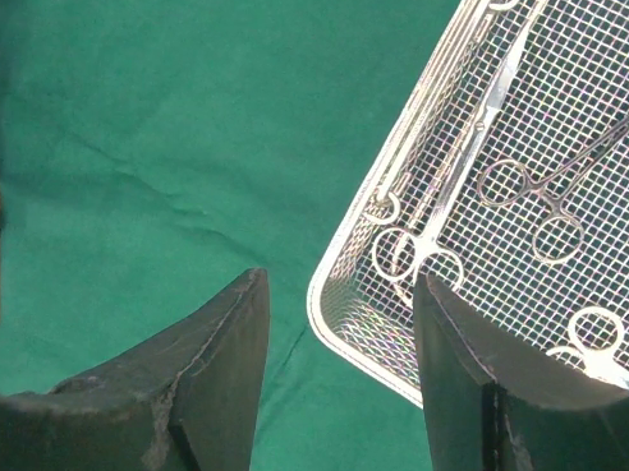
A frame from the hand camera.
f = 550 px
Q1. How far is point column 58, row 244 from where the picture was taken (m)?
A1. 0.407 m

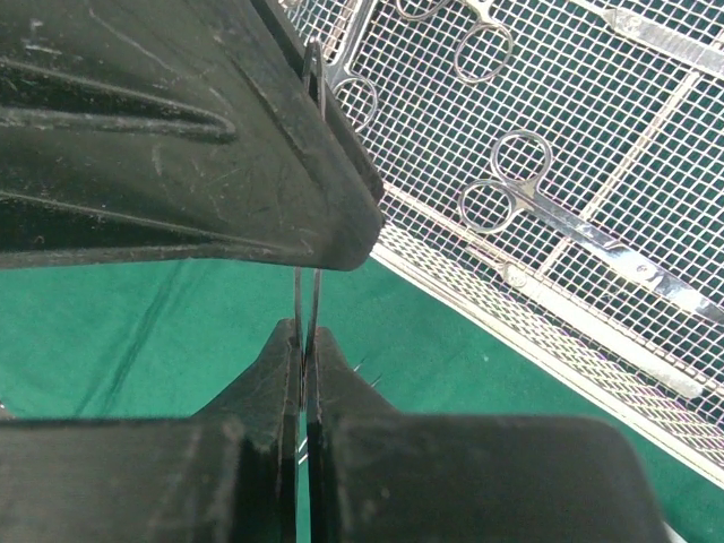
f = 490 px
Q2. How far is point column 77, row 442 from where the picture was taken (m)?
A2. 0.031 m

